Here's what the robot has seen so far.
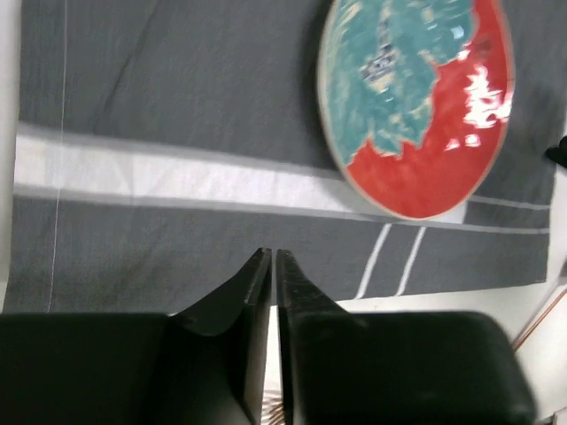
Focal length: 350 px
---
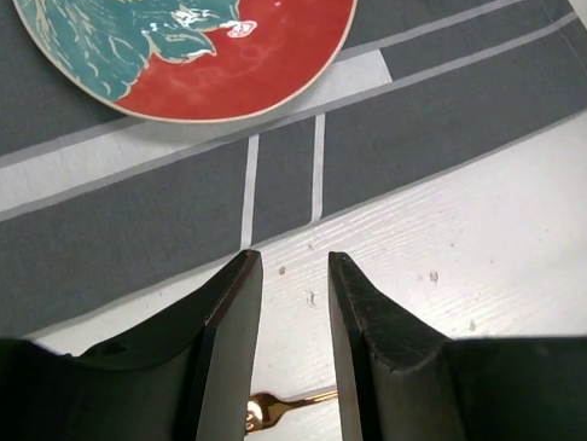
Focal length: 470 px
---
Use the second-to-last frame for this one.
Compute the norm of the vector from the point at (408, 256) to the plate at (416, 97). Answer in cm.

14.3 cm.

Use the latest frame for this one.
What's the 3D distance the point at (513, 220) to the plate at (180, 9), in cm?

27.7 cm.

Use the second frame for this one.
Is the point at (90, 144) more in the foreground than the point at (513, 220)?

Yes.

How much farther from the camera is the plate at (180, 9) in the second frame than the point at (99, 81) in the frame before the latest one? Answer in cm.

11.2 cm.

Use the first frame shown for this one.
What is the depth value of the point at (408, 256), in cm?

32.6 cm.

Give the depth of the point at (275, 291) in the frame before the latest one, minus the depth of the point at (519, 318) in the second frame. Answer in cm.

-8.4 cm.

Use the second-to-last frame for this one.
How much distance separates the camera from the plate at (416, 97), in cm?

29.3 cm.

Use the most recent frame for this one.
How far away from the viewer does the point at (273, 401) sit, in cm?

31.0 cm.

